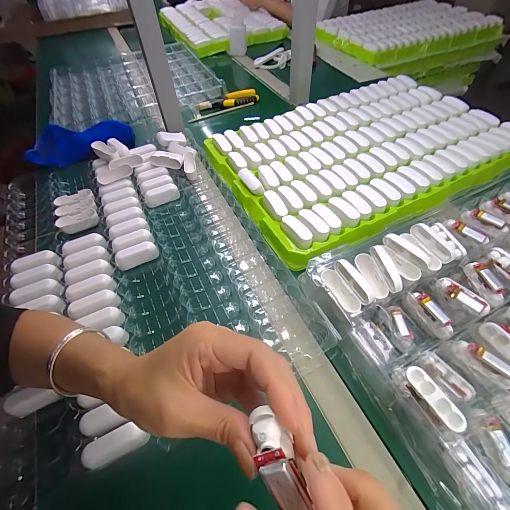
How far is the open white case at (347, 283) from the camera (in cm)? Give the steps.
Endpoints: (327, 268), (359, 312)
Actual span ≈ 6.8 cm
Apparent span = √((359 − 327)² + (312 − 268)²) = 54 px
Focal length ≈ 290 px
Distance from the camera = focal length × actual span ÷ apparent span = 290 × 6.8 ÷ 54 = 36.5 cm
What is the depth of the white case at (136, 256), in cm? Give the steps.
Endpoints: (115, 264), (157, 248)
Actual span ≈ 7.2 cm
Apparent span = √((157 − 115)² + (264 − 248)²) = 45 px
Distance from the camera = focal length × actual span ÷ apparent span = 290 × 7.2 ÷ 45 = 46.4 cm
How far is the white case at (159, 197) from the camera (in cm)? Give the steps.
Endpoints: (144, 201), (178, 189)
Actual span ≈ 6.8 cm
Apparent span = √((178 − 144)² + (201 − 189)²) = 36 px
Distance from the camera = focal length × actual span ÷ apparent span = 290 × 6.8 ÷ 36 = 54.8 cm
